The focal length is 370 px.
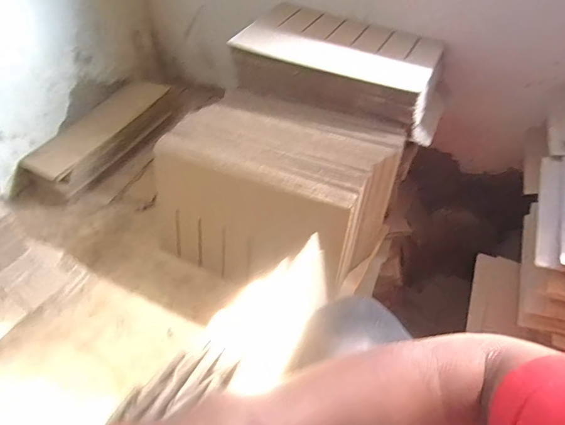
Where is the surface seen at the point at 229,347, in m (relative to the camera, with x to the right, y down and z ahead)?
(-0.053, 0.134, 0.370)

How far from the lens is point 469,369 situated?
249 mm

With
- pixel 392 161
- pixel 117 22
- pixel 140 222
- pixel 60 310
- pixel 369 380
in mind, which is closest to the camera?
pixel 369 380

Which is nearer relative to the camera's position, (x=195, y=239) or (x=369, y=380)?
(x=369, y=380)

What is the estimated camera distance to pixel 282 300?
1.321ft

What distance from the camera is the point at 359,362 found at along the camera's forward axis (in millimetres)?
265

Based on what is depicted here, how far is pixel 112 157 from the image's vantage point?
86.0cm

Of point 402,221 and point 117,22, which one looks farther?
point 117,22

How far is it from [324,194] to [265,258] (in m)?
0.162

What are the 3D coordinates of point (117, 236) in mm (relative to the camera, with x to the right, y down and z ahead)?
(-329, 47, 744)

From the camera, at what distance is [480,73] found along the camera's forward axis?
0.689m

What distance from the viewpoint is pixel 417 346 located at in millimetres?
271

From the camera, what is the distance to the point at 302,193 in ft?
1.721

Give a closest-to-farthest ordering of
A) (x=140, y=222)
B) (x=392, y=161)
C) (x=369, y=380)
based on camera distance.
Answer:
(x=369, y=380) → (x=392, y=161) → (x=140, y=222)

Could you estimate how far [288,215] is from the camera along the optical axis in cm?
55.2

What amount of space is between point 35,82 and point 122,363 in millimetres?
622

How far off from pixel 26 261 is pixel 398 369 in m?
0.589

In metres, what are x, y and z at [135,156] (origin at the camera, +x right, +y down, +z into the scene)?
(-0.356, -0.136, 0.901)

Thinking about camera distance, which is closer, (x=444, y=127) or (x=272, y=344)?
(x=272, y=344)

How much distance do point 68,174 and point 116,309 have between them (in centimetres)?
33.9

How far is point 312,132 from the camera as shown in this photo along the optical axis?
0.607 metres

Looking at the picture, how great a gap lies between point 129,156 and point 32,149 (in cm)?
20.2

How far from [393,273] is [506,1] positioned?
50.4 centimetres
